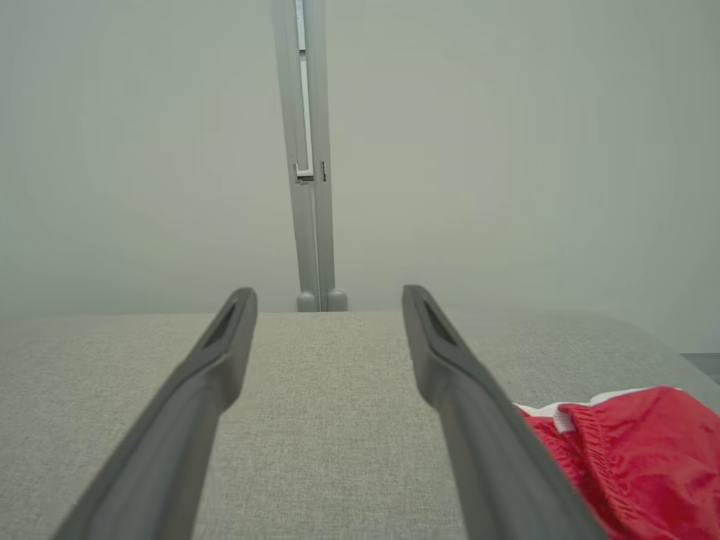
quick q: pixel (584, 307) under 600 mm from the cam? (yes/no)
no
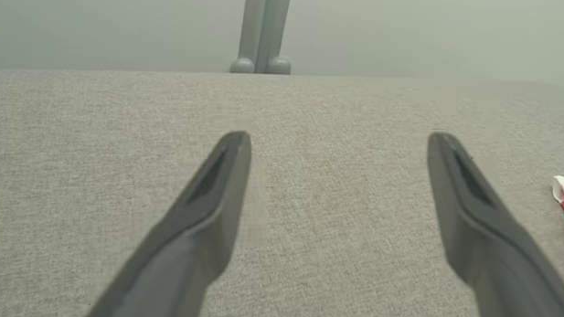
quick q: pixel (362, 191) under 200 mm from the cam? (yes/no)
no
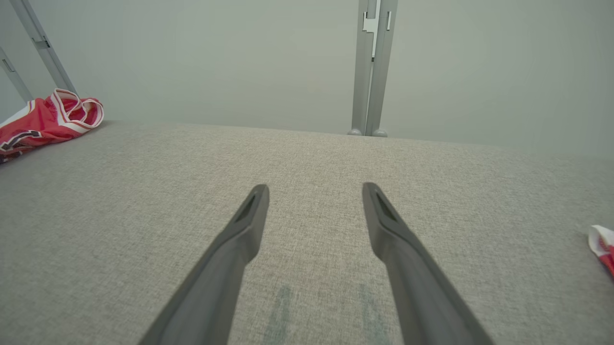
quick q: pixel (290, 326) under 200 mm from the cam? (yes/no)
yes
